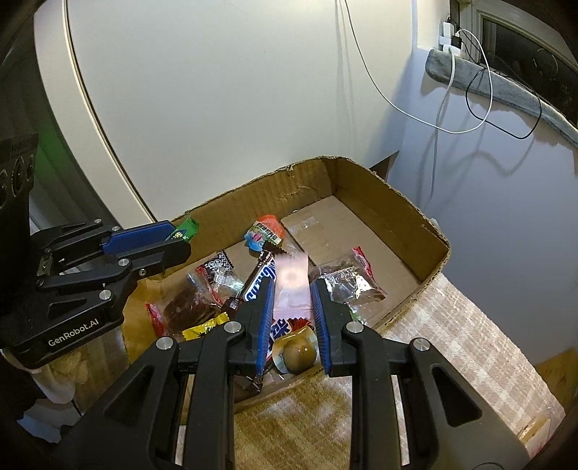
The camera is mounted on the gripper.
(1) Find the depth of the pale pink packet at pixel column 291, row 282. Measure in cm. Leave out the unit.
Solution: 12.5
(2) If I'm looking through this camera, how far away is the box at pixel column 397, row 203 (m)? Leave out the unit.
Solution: 0.188
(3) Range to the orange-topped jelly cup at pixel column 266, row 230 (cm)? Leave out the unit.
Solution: 22.9
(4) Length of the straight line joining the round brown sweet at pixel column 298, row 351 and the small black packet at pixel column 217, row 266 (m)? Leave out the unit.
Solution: 0.115
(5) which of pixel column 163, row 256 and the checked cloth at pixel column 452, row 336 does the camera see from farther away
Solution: checked cloth at pixel column 452, row 336
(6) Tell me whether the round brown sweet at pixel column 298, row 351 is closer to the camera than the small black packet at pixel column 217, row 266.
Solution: Yes.
